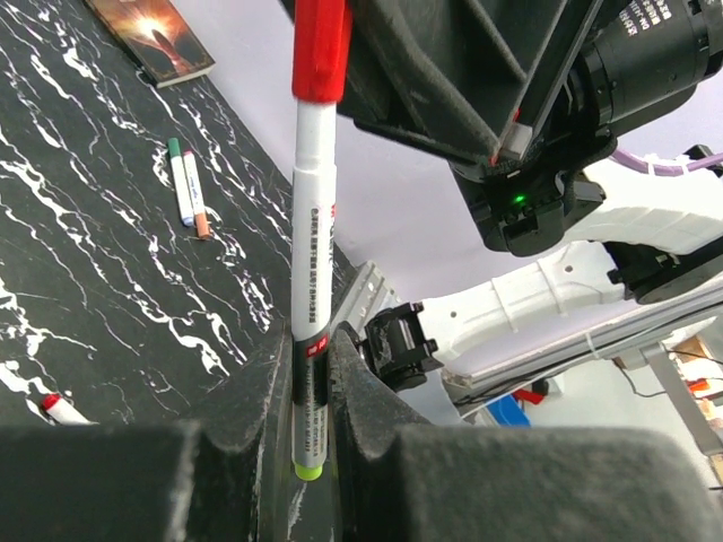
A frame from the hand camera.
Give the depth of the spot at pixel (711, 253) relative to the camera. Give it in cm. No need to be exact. ~42 cm.
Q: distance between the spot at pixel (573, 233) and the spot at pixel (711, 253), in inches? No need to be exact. ~6 in.
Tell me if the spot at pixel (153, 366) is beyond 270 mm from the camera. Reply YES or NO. YES.
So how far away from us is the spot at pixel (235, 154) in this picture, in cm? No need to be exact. ~69 cm.
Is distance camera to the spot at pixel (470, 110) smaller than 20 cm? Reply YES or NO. YES.
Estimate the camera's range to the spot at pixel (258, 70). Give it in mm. ~756 mm.
